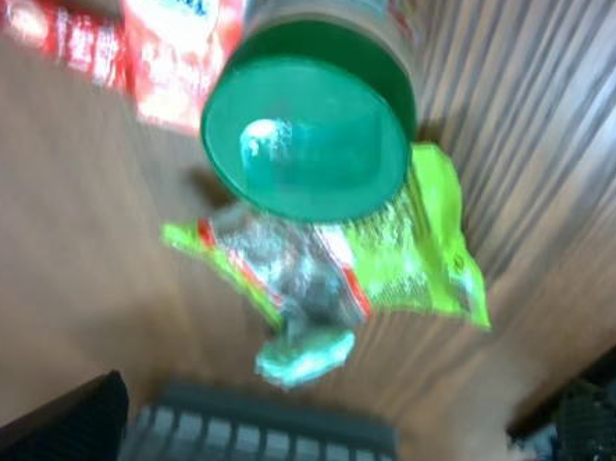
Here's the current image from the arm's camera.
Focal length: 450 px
> To reach the red snack bar wrapper at pixel x=74, y=36, does the green packet at pixel x=327, y=274 need to go left or right, judging by the image?
left
> Advancing 26 cm: do the gripper fingertips stop short of the green packet at pixel x=327, y=274? Return a boolean.
false
> Moving the red snack bar wrapper at pixel x=74, y=36 toward the green packet at pixel x=327, y=274: up or down, as seen in the picture?
down
